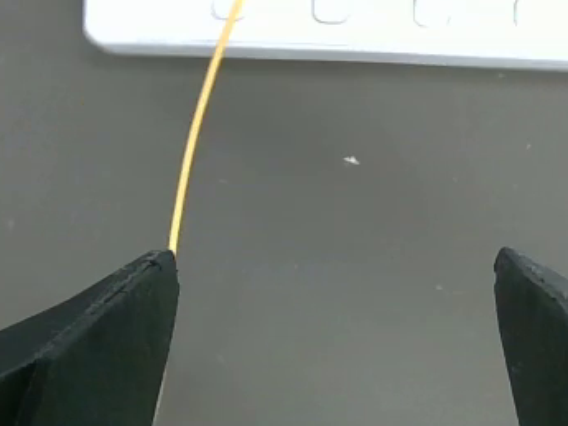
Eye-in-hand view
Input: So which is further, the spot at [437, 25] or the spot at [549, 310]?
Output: I'd go with the spot at [437, 25].
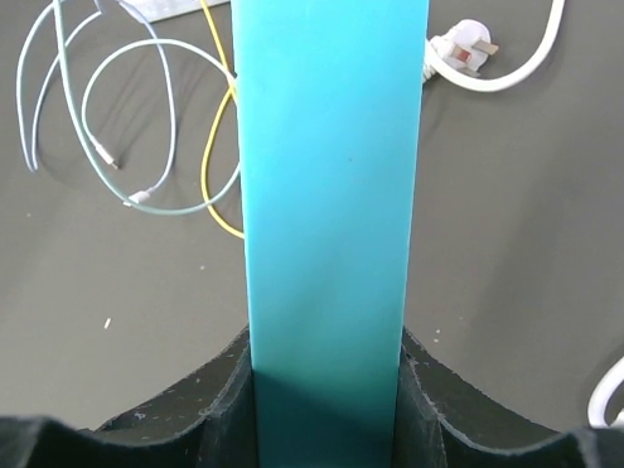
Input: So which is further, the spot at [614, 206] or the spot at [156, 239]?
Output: I'd go with the spot at [156, 239].
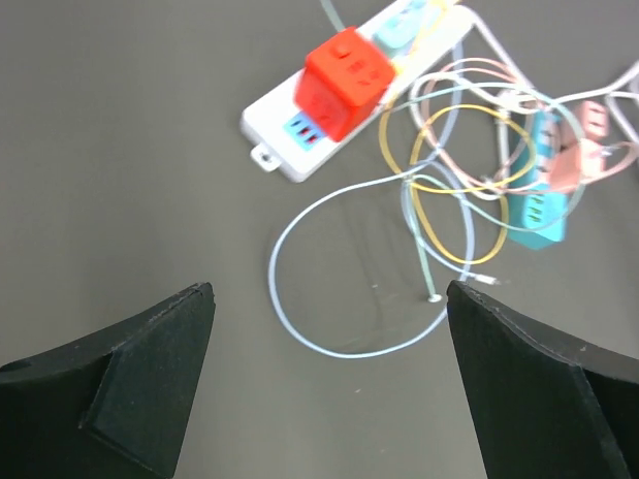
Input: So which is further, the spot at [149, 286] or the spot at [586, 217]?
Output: I'd go with the spot at [586, 217].
